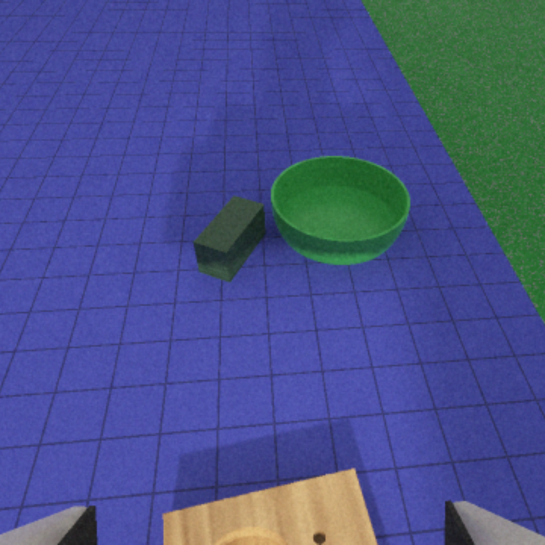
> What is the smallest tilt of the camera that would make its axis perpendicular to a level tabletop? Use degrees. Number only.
44
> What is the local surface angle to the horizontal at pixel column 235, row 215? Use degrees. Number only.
0
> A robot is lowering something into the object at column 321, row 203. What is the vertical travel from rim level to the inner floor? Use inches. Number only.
0.9
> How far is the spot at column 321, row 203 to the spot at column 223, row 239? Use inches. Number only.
3.6
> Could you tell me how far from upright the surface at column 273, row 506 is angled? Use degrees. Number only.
90
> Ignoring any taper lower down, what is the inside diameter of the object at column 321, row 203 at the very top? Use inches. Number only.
3.5
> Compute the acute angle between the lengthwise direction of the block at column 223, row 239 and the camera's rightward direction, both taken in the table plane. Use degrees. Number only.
65
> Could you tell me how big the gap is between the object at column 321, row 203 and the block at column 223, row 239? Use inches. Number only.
0.2
